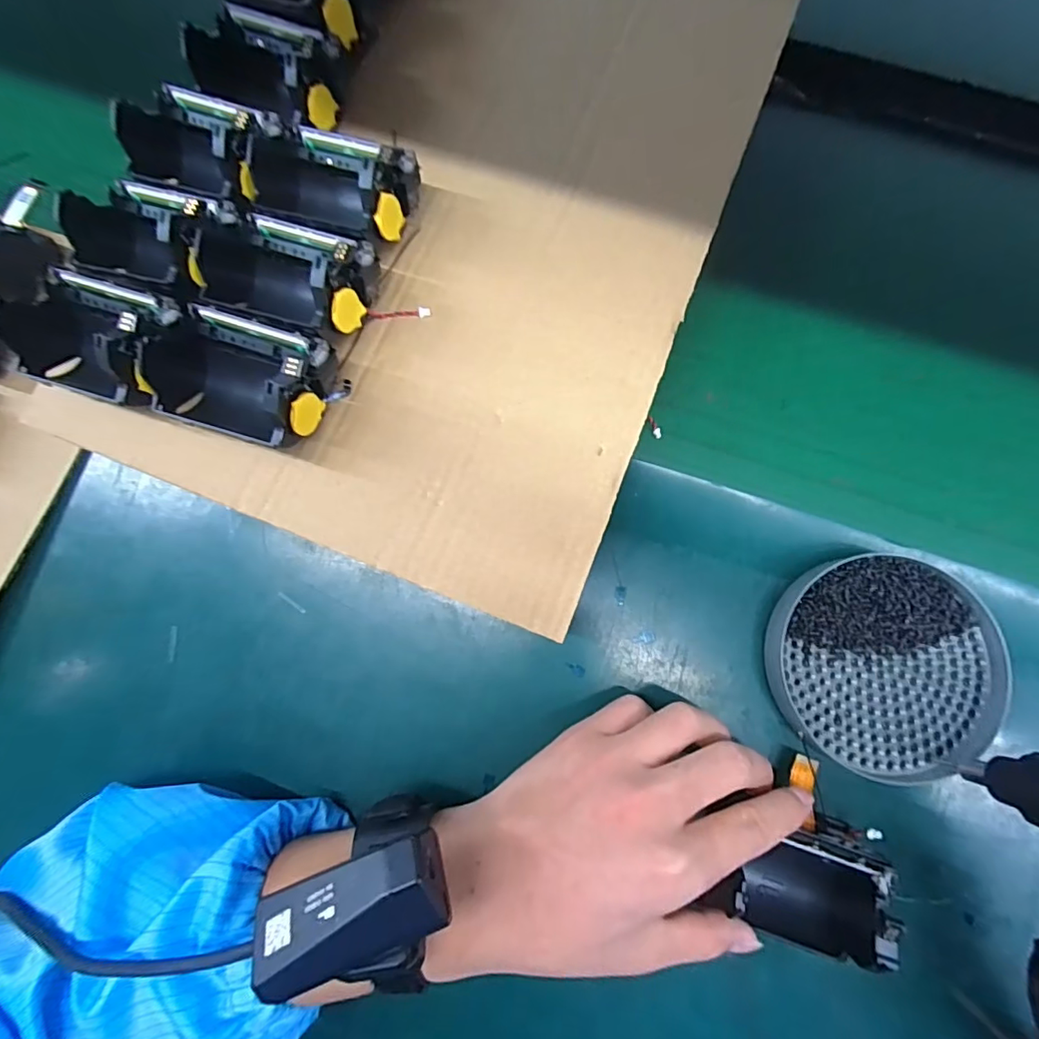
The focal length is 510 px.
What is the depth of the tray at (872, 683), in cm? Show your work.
Endpoints: (764, 669), (1012, 669)
Real size ≈ 13.3 cm
Size in pixels = 1012 - 764 = 248 px
Depth = focal length × real size / size in pixels = 510 × 13.3 / 248 = 27.4 cm
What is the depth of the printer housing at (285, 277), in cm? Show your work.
Endpoints: (188, 256), (367, 308)
Real size ≈ 8.9 cm
Size in pixels = √((367 - 188)² + (308 - 256)²) = 186 px
Depth = focal length × real size / size in pixels = 510 × 8.9 / 186 = 24.4 cm
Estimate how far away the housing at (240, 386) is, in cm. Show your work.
Endpoints: (137, 345), (328, 406)
Real size ≈ 9.2 cm
Size in pixels = √((328 - 137)² + (406 - 345)²) = 201 px
Depth = focal length × real size / size in pixels = 510 × 9.2 / 201 = 23.3 cm
